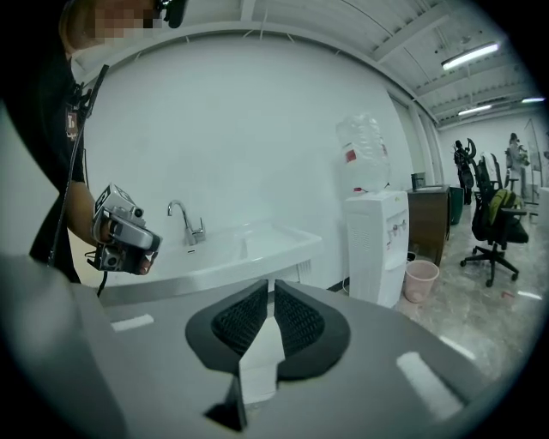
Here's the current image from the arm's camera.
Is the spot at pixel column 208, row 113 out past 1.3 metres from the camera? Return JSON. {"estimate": false}
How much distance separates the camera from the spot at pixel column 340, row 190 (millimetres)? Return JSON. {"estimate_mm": 957}
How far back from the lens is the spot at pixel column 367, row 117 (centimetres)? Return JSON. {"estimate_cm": 50.5}
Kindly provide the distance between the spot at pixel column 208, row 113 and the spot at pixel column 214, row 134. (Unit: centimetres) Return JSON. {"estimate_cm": 18.2}
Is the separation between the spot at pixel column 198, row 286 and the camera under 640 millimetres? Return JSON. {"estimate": true}
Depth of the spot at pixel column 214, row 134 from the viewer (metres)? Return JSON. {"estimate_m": 0.718}
